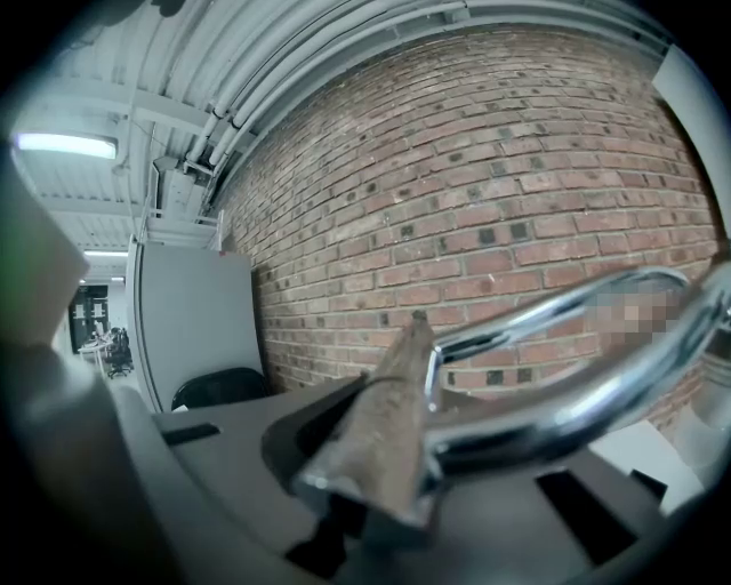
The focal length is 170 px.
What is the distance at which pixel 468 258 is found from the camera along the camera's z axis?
38.0 cm

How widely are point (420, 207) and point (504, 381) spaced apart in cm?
49.9

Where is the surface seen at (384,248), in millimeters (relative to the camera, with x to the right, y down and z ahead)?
(41, -125, 490)

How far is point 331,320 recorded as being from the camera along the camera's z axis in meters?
0.588

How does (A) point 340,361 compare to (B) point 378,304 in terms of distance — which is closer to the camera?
(B) point 378,304

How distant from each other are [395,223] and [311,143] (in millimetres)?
649

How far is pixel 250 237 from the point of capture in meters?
0.901

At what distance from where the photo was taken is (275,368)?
0.789 meters

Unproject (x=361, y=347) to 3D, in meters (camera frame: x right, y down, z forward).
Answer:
(-0.027, 0.179, 0.532)

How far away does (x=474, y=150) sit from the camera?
34.8 cm

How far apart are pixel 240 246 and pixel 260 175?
1.598ft

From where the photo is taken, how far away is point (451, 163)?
0.382 m

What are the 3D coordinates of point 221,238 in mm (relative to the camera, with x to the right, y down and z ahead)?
(-1105, -396, 1018)

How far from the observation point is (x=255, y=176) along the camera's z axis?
92.9cm

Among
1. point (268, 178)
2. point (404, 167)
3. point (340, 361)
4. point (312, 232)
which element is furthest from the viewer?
point (268, 178)

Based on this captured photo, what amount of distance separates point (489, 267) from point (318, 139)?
0.870 meters

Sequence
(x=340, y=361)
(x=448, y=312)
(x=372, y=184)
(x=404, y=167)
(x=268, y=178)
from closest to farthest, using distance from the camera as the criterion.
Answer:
(x=448, y=312) < (x=404, y=167) < (x=372, y=184) < (x=340, y=361) < (x=268, y=178)

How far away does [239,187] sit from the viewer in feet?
3.530

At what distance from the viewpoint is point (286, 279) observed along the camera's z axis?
713mm

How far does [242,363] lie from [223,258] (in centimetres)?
48.0

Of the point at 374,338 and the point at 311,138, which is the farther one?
the point at 311,138

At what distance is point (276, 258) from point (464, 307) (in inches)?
30.81

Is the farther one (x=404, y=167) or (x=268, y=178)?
(x=268, y=178)
